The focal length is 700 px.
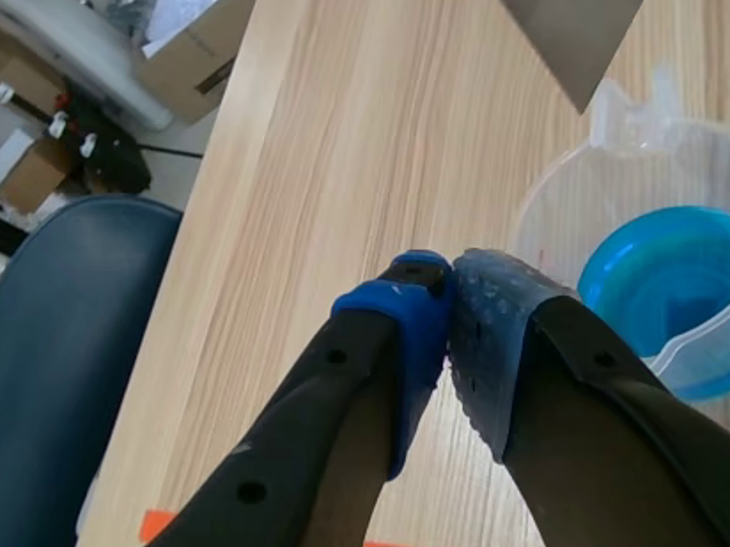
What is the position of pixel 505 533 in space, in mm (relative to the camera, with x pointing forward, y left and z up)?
(304, -62, -116)

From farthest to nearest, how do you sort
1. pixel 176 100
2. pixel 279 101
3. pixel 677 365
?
pixel 176 100 → pixel 279 101 → pixel 677 365

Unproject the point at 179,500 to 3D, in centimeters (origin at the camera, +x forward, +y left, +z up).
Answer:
(43.3, 11.5, -14.2)

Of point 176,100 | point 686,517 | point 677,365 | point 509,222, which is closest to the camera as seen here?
point 686,517

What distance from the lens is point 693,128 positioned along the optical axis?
0.792 ft

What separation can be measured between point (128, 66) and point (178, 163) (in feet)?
1.202

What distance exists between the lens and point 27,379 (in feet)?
1.786

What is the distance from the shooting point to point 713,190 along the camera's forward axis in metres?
0.268

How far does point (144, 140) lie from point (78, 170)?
252mm

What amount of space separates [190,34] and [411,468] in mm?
1911

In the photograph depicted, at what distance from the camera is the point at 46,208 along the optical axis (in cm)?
209.5

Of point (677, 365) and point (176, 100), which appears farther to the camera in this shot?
point (176, 100)

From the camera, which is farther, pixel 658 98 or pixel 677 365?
pixel 658 98

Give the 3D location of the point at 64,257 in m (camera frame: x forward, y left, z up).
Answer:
(0.563, 0.240, 0.013)

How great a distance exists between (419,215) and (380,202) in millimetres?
36

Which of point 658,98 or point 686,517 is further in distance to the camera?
point 658,98

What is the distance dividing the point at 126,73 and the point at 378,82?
1894 mm

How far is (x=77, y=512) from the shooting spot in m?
0.562

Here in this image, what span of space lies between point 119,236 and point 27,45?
1.883 m

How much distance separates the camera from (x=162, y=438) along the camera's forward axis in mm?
471

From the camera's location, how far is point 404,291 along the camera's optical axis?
10.2cm

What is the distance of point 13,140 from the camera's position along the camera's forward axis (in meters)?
2.137

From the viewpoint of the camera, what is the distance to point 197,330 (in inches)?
19.77
